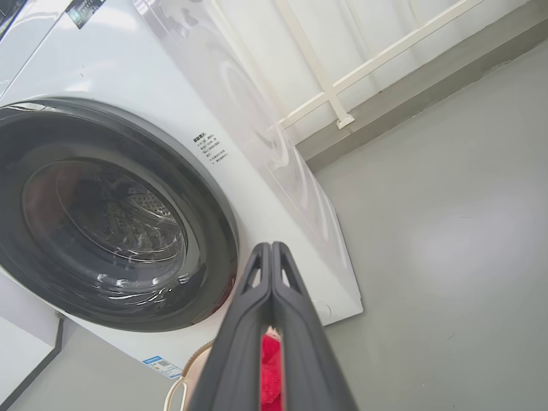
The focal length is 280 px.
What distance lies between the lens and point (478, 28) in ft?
3.93

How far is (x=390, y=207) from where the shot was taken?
848mm

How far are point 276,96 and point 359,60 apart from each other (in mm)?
378

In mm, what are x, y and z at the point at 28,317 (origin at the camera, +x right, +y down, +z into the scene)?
(-1533, 694, 1576)

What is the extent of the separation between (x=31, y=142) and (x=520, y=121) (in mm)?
1108

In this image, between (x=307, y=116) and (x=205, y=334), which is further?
(x=307, y=116)

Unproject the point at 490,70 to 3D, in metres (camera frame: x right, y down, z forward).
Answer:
(0.798, -0.499, 1.079)

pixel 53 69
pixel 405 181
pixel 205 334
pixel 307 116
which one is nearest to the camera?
pixel 53 69

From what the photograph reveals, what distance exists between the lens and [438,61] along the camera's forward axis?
122.5cm

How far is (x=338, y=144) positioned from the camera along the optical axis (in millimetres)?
1240

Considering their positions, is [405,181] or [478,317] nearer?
[478,317]

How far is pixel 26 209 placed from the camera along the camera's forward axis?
0.47 m

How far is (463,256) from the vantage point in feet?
1.92

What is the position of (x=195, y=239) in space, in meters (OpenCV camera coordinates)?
(-0.133, 0.057, 0.458)

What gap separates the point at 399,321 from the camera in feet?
1.81

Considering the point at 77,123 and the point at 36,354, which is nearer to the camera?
the point at 77,123

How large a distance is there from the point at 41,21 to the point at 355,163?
1049mm

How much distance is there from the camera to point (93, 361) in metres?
1.23

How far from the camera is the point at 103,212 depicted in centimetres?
52.6

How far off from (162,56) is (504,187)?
74.8 cm

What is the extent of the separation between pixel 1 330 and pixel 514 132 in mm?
2498

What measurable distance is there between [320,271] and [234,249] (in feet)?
0.58

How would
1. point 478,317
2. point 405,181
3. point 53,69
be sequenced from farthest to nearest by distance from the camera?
point 405,181 → point 478,317 → point 53,69
